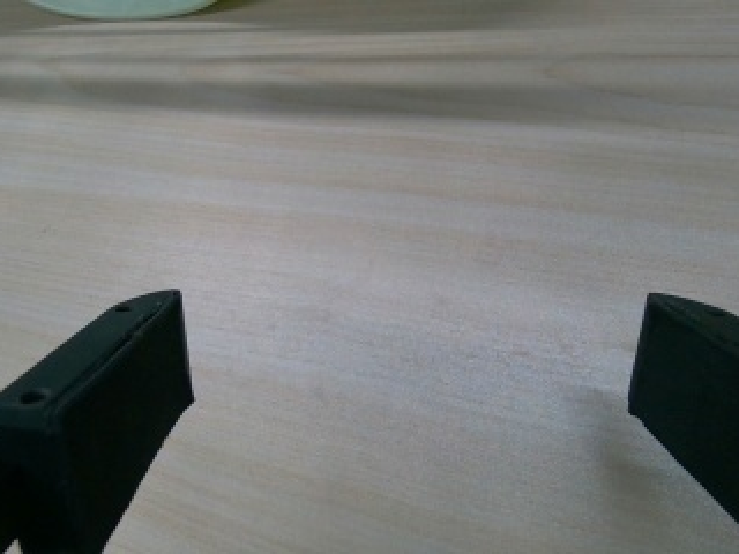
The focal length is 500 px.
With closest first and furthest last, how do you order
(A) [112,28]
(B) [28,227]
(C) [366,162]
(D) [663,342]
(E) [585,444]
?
(D) [663,342]
(E) [585,444]
(C) [366,162]
(B) [28,227]
(A) [112,28]

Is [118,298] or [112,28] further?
[112,28]

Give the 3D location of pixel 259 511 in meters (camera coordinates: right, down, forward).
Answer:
(-0.028, 0.060, 0.127)

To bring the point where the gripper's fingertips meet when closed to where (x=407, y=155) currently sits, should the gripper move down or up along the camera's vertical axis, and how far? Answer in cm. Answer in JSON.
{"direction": "up", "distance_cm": 4.6}

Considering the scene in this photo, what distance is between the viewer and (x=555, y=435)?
0.389 feet

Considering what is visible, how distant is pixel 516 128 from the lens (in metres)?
0.157

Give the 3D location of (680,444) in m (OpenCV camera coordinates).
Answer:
(0.052, 0.028, 0.084)

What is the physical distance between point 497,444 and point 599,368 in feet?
0.102

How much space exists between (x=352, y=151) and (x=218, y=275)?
2.37 inches

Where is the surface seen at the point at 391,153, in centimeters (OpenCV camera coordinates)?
(0.7, -4.0, 16.4)

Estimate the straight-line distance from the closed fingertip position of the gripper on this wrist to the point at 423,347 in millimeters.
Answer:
26

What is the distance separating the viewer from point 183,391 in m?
0.093

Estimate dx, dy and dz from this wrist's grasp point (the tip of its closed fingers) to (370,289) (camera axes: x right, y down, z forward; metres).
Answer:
(-0.007, -0.003, 0.033)

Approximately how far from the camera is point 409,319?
139mm

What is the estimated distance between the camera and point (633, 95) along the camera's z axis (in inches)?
5.99

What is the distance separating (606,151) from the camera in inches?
5.76

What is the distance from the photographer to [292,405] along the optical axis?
0.448 ft

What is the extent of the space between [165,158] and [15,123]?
0.091 metres

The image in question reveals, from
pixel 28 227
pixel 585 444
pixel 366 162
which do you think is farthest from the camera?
pixel 28 227

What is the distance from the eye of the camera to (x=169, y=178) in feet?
0.601

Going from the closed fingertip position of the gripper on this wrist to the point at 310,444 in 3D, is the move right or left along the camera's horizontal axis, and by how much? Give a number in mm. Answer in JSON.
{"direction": "left", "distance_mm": 22}

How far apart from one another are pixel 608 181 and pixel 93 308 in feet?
0.546

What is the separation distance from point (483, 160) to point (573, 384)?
71 millimetres

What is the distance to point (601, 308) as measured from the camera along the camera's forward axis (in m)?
0.128

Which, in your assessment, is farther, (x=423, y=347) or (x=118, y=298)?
(x=118, y=298)

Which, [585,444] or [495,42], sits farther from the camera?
[495,42]

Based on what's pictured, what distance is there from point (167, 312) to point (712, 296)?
0.125 m
